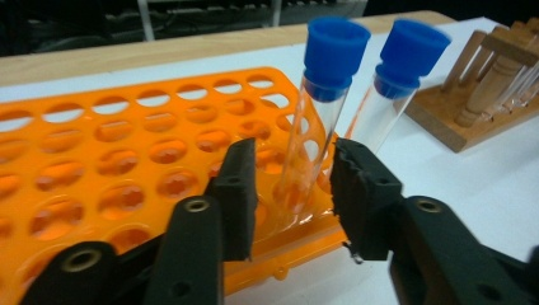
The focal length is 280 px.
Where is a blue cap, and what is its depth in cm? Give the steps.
Pixel: (337, 38)
Endpoints: (314, 98), (343, 18)
Size in the image = √((343 − 314)² + (98 − 18)²) = 85 px
Actual size ≈ 2.3 cm
Depth = focal length × actual size ÷ size in the image = 280 × 2.3 ÷ 85 = 7.6 cm
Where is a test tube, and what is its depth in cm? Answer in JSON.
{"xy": [416, 45], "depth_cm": 7.3}
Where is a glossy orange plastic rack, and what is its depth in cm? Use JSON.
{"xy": [115, 150], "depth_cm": 13.1}
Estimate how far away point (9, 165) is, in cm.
11.9
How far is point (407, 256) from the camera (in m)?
0.07
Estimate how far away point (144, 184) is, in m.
0.12
